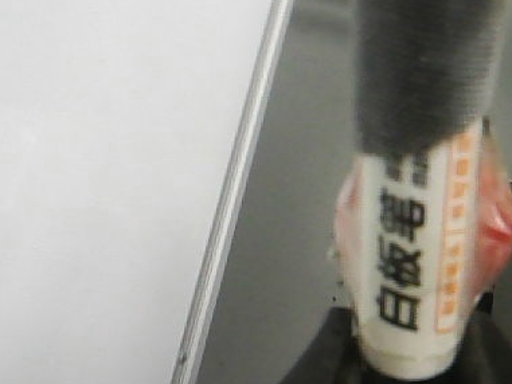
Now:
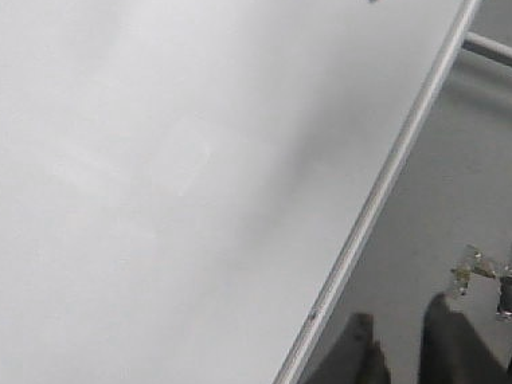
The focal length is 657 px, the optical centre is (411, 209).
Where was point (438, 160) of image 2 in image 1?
[303, 95]
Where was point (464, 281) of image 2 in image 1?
hidden
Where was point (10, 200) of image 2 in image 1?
out of view
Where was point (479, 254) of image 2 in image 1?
hidden
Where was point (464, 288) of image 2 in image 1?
hidden
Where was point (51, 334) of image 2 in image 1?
out of view
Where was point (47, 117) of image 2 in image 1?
out of view
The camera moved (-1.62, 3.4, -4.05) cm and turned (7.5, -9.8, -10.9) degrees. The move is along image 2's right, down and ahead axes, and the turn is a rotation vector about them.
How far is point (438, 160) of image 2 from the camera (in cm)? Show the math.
In image 1: (303, 95)
Lens distortion: small
With the camera's turn undone = (303, 95) rotated by (-7.5, 9.8, 10.9) degrees = (431, 175)
Shift in y = 175 - 160 = 15 px
Pixels from centre = 175 - 209 = -34 px
Depth = (focal length * move down - pixels from centre * move ahead) / shift = (657 * 3.4 - (-34) * (-4.05)) / 15 = (2233.8 - 137.7) / 15 = 2096.1 / 15 = 139.7 cm
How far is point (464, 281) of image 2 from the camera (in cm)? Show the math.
In image 1: hidden, so can't triangulate
Depth by eye ≈ 130.9 cm
